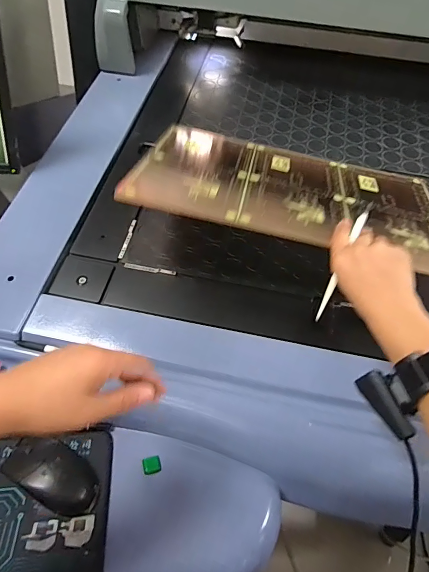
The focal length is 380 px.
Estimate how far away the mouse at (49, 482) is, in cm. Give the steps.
Endpoints: (15, 448), (92, 505)
True size ≈ 10.8 cm
Apparent size = √((92 − 15)² + (505 − 448)²) = 96 px
Depth = focal length × true size ÷ apparent size = 380 × 10.8 ÷ 96 = 42.8 cm
